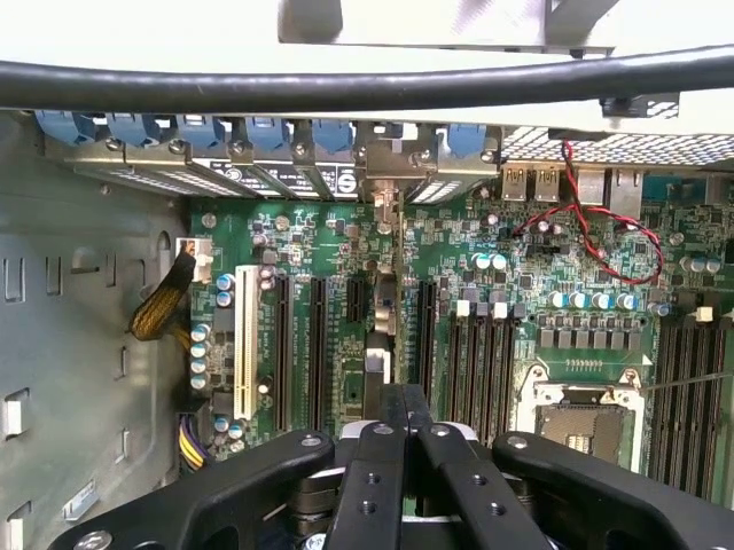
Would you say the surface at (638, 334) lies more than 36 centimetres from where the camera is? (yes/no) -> no
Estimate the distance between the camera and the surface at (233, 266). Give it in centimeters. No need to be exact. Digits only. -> 26
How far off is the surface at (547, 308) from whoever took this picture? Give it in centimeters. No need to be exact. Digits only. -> 26
